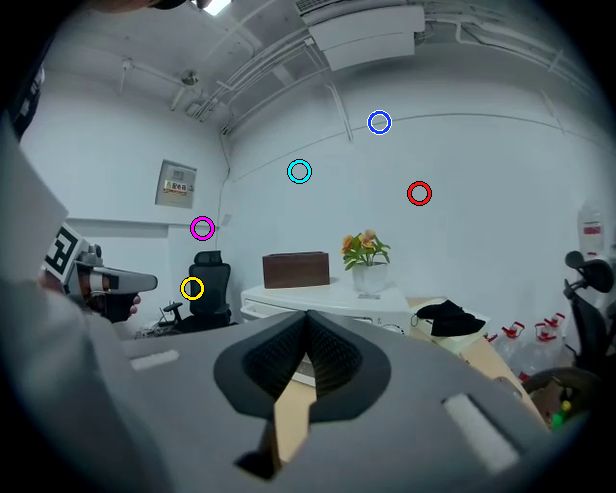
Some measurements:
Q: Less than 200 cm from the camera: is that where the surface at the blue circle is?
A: yes
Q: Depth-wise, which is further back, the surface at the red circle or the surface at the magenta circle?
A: The surface at the magenta circle lies farther out.
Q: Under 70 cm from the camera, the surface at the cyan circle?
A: no
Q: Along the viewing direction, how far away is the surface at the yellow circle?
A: Somewhere near 136.9 cm.
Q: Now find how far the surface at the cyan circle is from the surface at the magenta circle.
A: Roughly 144.3 cm.
